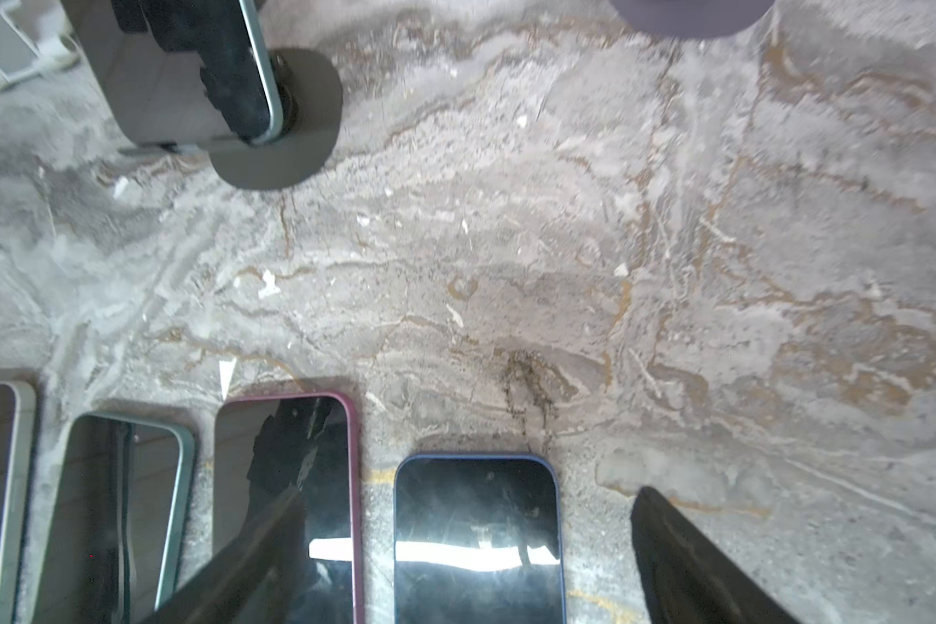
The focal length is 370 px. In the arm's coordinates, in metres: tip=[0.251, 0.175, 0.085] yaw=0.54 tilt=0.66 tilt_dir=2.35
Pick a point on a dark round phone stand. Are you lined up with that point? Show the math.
Dark round phone stand: pixel (687, 8)
Where the gripper would land, going straight down: (492, 448)
Gap right in the picture ≈ 0.101 m
Gap up in the picture ≈ 0.197 m
Picture right, in the arm's axes = (cos(yaw), sin(yaw)) = (cos(0.54), sin(0.54)) = (0.858, 0.514)
Picture up, in the arm's axes = (-sin(yaw), cos(yaw)) = (-0.514, 0.858)
Move = gap right * picture right + gap up * picture up = 0.101 * (0.858, 0.514) + 0.197 * (-0.514, 0.858) = (-0.015, 0.221) m
New position = tip + move = (0.251, 0.175) + (-0.015, 0.221) = (0.236, 0.396) m
Distance to move = sqrt((-0.015)^2 + 0.221^2) = 0.222 m
Lined up (within 0.02 m)? 0.222 >= 0.02, so no
